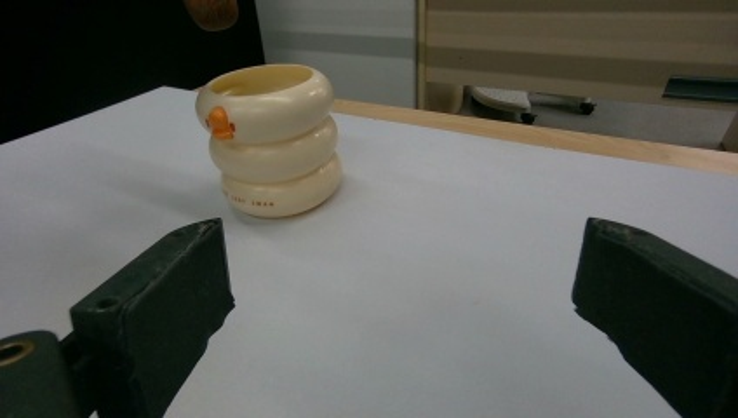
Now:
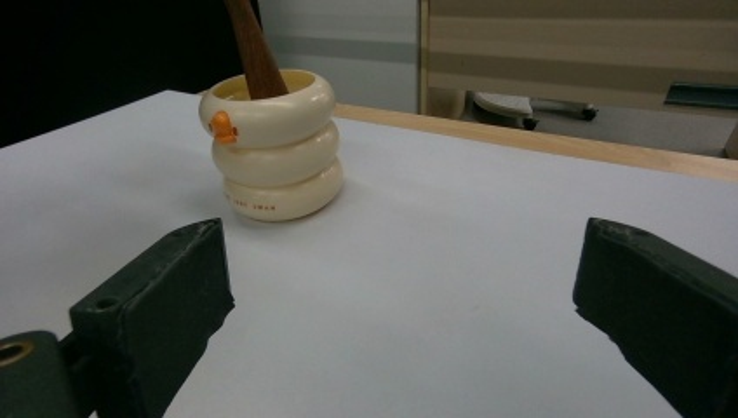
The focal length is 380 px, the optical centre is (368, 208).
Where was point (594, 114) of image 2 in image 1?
[592, 108]
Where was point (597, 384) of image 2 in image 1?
[598, 378]
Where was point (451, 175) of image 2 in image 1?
[450, 170]
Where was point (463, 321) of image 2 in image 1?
[463, 316]
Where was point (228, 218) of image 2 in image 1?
[227, 215]
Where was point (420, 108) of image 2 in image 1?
[418, 103]
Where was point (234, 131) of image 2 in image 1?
[231, 127]
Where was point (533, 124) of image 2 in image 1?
[531, 119]
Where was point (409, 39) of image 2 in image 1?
[407, 34]
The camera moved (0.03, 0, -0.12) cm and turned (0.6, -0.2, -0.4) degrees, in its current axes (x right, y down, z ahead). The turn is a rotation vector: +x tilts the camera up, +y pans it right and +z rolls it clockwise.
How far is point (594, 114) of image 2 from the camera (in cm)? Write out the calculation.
In image 1: (592, 108)
Lens distortion: small
Corrected for the turn = (592, 108) rotated by (-0.6, 0.2, 0.4) degrees = (594, 114)
Disparity in x = 594 - 594 = 0 px, too small to triangulate
Depth by eye ≈ 191.0 cm
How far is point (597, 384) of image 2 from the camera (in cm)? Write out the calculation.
In image 1: (598, 378)
Lens distortion: small
Corrected for the turn = (598, 378) rotated by (-0.6, 0.2, 0.4) degrees = (600, 385)
Disparity in x = 600 - 597 = 3 px, too small to triangulate
Depth by eye ≈ 18.3 cm
